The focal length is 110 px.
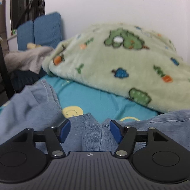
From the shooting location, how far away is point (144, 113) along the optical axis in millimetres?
274

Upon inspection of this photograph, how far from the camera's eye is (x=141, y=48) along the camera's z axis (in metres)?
0.38

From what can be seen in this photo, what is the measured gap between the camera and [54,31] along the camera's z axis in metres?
0.87

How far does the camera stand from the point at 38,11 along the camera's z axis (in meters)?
0.93

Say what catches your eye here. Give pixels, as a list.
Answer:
- garment [93,131]

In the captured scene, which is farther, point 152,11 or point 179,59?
point 152,11

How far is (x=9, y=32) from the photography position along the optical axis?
1129mm

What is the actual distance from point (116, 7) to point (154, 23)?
1.136ft

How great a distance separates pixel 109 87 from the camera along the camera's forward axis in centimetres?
33.9

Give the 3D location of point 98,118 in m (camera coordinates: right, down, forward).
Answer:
(0.010, 0.056, 0.260)

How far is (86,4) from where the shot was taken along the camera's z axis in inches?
29.04

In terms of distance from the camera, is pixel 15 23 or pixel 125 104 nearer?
pixel 125 104

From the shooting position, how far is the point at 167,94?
27.1 centimetres

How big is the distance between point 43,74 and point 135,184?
2.824 ft

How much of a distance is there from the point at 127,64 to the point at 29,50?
2.513 feet

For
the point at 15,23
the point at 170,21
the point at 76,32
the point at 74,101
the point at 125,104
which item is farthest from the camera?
the point at 15,23

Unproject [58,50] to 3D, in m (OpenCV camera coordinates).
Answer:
(-0.183, -0.227, 0.498)

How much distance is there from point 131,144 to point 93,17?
102.4 cm
